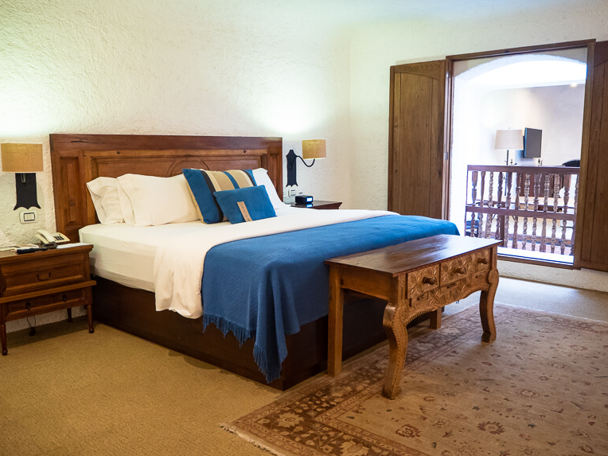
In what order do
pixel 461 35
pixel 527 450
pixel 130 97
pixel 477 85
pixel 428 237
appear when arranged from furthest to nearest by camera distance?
pixel 477 85
pixel 461 35
pixel 130 97
pixel 428 237
pixel 527 450

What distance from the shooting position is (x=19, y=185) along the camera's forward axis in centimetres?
362

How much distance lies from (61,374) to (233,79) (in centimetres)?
308

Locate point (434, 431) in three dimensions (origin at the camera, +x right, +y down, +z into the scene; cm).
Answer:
(56, 87, 227)

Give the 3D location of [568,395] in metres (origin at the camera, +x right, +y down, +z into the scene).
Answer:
(1.31, 0.83, 2.61)

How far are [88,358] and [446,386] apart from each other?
2.08 metres

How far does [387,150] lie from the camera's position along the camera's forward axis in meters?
6.05

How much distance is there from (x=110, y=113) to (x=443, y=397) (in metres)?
3.12

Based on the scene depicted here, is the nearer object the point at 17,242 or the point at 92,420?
the point at 92,420

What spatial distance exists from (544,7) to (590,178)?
158 cm

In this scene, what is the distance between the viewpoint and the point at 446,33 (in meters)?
5.37

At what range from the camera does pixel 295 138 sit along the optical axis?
225 inches

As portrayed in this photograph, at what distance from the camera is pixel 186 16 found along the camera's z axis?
453cm

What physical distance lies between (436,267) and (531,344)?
102 cm

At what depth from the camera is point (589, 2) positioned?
4479mm

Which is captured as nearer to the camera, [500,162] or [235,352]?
[235,352]

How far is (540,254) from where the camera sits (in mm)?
5610

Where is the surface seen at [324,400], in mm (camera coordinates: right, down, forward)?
(98, 837, 2570)

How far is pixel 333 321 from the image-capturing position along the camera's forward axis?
9.27 feet

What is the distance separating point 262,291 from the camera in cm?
252

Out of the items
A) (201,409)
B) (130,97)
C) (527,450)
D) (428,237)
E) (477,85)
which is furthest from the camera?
(477,85)

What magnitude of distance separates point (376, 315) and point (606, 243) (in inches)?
100.0

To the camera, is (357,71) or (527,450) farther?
(357,71)
